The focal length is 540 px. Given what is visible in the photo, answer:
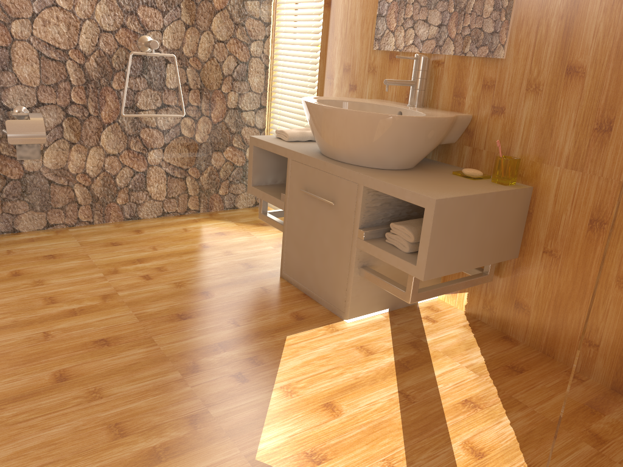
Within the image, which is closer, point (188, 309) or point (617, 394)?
point (617, 394)

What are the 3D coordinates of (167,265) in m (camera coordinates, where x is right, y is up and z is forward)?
(-0.65, -0.14, 2.41)

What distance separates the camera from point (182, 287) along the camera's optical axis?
2206 millimetres

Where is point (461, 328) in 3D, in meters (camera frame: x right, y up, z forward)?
(0.57, -0.36, 2.06)

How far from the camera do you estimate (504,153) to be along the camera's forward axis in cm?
196

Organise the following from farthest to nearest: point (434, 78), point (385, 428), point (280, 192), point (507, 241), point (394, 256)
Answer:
1. point (280, 192)
2. point (434, 78)
3. point (507, 241)
4. point (394, 256)
5. point (385, 428)

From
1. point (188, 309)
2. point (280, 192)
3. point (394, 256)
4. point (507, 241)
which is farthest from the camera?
point (280, 192)

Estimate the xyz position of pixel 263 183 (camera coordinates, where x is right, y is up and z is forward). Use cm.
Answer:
(-22, 23, 254)

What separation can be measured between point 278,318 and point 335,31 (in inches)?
57.8

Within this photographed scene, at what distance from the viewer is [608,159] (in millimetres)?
1663

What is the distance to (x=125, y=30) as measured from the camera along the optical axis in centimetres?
262

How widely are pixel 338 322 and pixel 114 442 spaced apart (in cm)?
93

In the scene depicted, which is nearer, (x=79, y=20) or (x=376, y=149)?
(x=376, y=149)

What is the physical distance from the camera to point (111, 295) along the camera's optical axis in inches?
82.2

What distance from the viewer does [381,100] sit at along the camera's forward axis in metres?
2.39

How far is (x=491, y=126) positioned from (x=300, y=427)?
1269 mm

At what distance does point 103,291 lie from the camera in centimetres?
212

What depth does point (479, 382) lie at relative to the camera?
172 centimetres

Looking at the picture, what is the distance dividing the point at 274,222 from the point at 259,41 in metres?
1.21

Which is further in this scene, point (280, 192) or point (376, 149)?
point (280, 192)

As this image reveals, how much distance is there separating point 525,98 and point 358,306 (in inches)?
37.3

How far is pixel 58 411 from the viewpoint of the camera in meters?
1.43

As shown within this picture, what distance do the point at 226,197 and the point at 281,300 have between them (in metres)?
1.22
